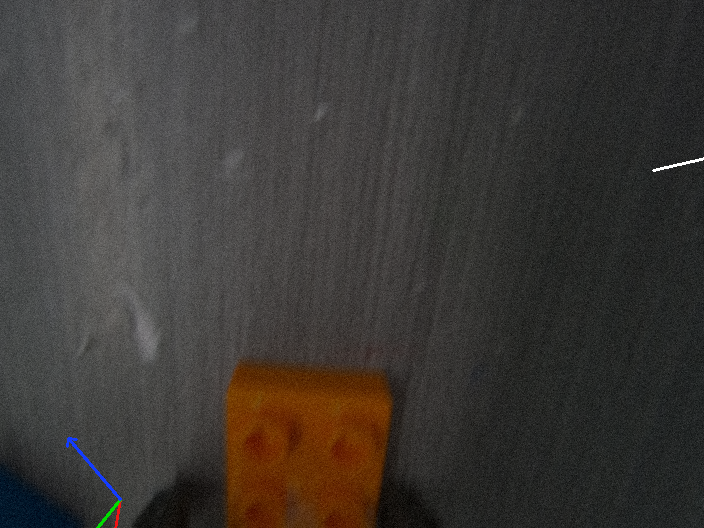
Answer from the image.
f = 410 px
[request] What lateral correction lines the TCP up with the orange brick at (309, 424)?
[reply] right 0.1 centimeters
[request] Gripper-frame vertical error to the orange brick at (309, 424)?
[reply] up 3.1 centimeters
